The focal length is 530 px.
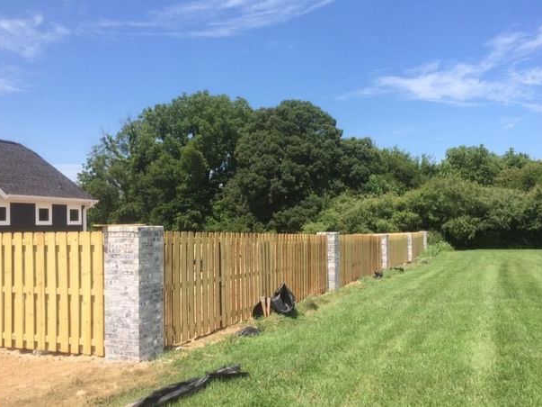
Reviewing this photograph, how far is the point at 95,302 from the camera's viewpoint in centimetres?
698

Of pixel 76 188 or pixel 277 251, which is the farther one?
pixel 76 188

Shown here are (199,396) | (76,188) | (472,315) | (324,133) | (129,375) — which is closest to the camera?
(199,396)

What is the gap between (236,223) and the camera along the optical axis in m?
47.2

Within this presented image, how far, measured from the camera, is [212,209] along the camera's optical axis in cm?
5485

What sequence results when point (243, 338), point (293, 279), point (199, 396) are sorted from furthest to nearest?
point (293, 279), point (243, 338), point (199, 396)

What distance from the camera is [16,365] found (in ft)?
22.5

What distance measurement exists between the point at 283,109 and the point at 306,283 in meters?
39.4

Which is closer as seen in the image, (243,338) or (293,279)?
(243,338)

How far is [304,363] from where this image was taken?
6324mm

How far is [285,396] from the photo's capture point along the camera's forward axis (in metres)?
5.11

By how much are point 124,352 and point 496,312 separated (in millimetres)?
6790

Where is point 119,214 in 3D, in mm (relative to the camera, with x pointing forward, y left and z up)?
(56810, 16265, -1208)

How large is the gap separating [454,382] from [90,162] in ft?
198

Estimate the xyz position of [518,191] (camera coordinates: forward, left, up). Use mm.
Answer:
(43088, -20367, 1002)

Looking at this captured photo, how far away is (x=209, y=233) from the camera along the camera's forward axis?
8715 mm

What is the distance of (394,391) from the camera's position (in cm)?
526

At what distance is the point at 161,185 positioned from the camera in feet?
177

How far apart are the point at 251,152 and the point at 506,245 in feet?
76.8

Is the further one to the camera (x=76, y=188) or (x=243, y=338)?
(x=76, y=188)

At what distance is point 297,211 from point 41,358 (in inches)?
1544

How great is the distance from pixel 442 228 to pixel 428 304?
3102 centimetres

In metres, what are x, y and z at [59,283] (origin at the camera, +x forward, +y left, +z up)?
(7.27, 2.91, -1.10)
